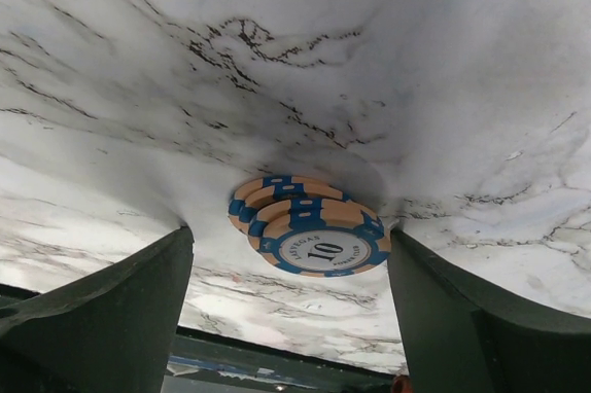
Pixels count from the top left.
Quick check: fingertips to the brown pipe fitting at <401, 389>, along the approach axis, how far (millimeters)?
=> 12 millimeters.
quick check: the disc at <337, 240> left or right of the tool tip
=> Right.
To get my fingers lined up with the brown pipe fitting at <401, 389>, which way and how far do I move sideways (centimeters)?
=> 9.2 centimeters to the right.
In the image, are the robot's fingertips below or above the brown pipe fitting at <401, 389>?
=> Above.
